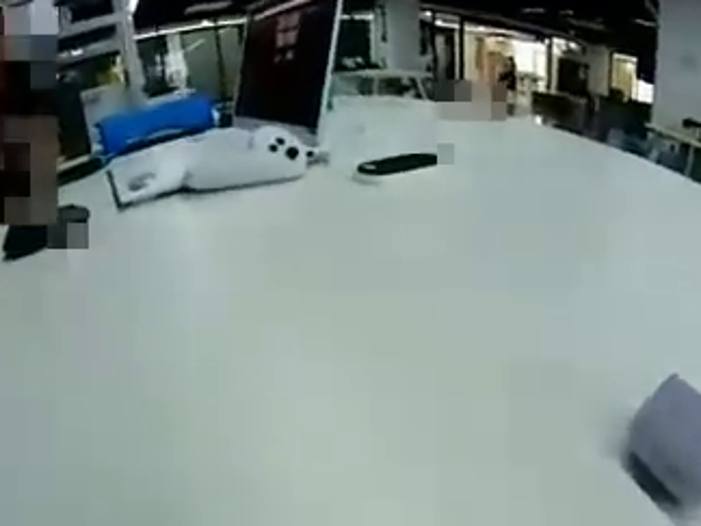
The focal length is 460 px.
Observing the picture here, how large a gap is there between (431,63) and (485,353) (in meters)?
5.545

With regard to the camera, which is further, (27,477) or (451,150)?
(451,150)

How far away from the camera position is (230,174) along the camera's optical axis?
468 mm

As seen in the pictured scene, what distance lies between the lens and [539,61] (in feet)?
15.283

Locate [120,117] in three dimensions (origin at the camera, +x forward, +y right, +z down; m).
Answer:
(0.904, -0.494, -0.357)

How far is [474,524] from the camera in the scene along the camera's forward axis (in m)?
0.127

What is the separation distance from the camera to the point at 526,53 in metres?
4.664

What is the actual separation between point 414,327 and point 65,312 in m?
0.222

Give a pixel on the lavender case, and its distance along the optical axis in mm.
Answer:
(689, 440), 129 mm

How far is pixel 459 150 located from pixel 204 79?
5.310 meters

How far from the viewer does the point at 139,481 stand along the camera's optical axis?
5.58 inches

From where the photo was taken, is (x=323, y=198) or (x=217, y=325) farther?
(x=323, y=198)

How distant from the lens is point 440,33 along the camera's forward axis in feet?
15.874

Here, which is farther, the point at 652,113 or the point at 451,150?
the point at 652,113

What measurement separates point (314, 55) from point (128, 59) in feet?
5.067

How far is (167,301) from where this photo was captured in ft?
0.863

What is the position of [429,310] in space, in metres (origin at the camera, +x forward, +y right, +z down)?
(0.245, 0.043, 0.025)

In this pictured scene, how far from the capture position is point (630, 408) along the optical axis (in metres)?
0.175
